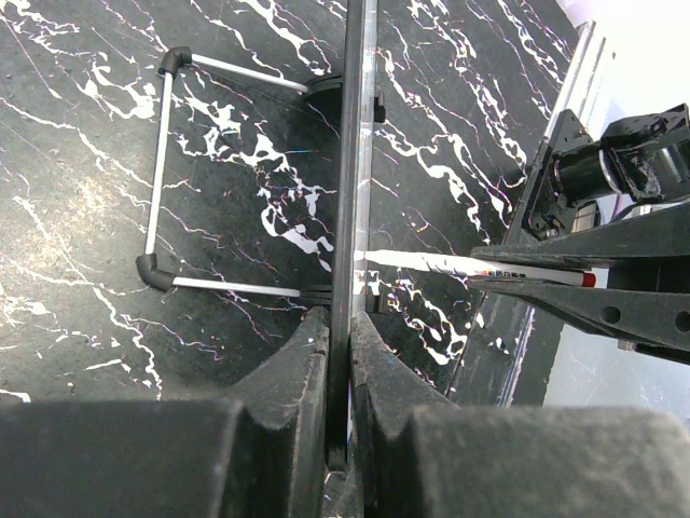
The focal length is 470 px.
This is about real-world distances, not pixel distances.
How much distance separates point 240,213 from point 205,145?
5.0 centimetres

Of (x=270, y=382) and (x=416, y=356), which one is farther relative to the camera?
(x=416, y=356)

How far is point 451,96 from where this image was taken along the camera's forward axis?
1.518 ft

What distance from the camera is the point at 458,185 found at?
1.464 feet

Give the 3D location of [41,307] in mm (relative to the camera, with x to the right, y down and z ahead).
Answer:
(-159, 25, 242)

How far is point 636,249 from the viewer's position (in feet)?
0.659

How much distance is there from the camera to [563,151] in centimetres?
52.4

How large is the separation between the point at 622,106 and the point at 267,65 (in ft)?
1.899

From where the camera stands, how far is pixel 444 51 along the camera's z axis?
1.537 feet

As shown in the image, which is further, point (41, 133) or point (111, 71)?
point (111, 71)

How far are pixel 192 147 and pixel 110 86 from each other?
0.058 meters

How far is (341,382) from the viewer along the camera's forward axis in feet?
0.385

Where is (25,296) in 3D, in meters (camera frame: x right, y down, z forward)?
(-0.166, 0.019, 0.239)

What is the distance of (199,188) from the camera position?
301 mm

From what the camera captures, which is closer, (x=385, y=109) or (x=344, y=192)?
(x=344, y=192)

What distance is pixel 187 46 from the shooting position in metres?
0.308

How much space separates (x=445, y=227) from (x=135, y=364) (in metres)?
0.281
